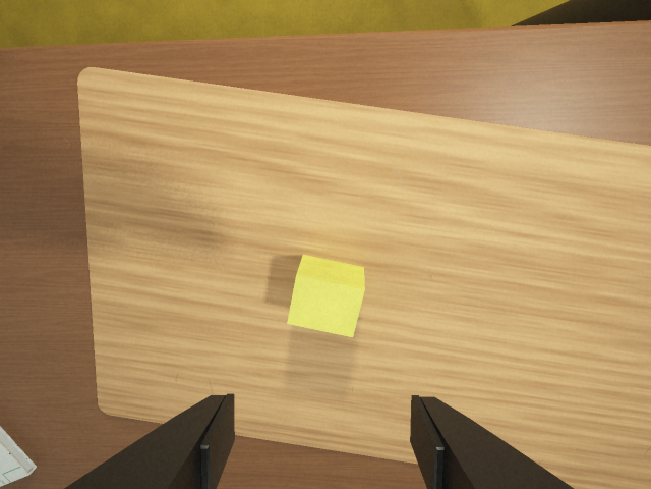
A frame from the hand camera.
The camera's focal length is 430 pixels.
Fingertips to the block seen at column 327, row 295, what's the distance? (in cm)

approx 14.2 cm

Distance the end effector must still advance to draw even with point column 359, row 363? (in cm)

That'd be 19.4 cm.

How far does the arm still need to advance before the fingertips are even with point column 376, row 146? (in cm)

Estimated 15.3 cm.

